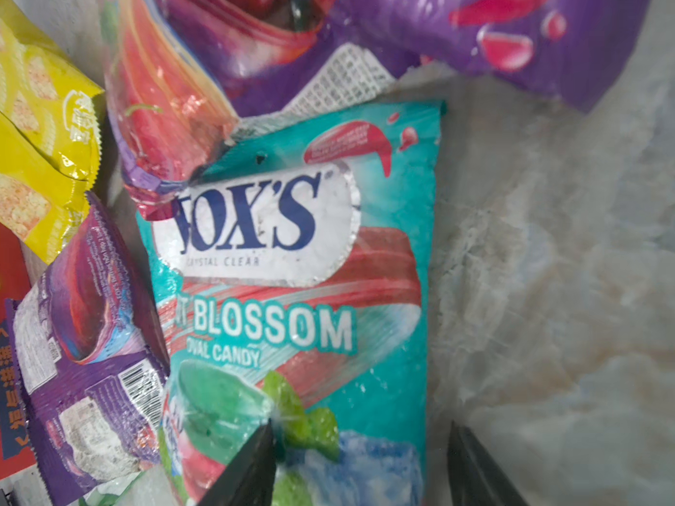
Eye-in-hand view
In three-dimensional space, how far apart are pixel <504, 243> and pixel <531, 193>?
Close to 13 mm.
From the camera's viewpoint, is pixel <508, 171> closer in than pixel <20, 246>? (Y/N)
Y
depth from camera for pixel <314, 185>
The depth is 88 mm.
Which is nearer in depth, pixel <224, 195> or pixel <504, 243>?
The closer one is pixel <504, 243>.
